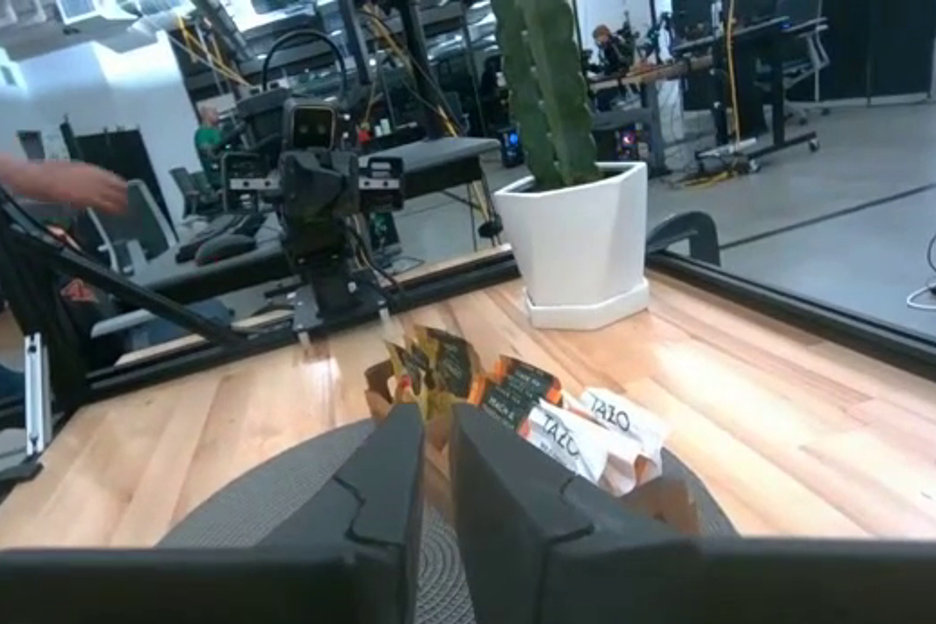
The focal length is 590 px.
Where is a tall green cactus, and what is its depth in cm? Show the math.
Location: (538, 35)
Opposite edges: (509, 97), (586, 84)
Span in pixels = √((586 - 509)² + (97 - 84)²) = 78 px
Real span ≈ 6.9 cm
Distance from the camera = focal length × real span / span in pixels = 590 × 6.9 / 78 = 52.2 cm
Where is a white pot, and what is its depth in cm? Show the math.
Location: (574, 226)
Opposite edges: (571, 189), (598, 327)
Span in pixels = √((598 - 571)² + (327 - 189)²) = 141 px
Real span ≈ 13.6 cm
Distance from the camera = focal length × real span / span in pixels = 590 × 13.6 / 141 = 56.9 cm
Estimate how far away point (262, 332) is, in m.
0.76
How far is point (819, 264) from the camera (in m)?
2.53
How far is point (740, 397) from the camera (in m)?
0.41
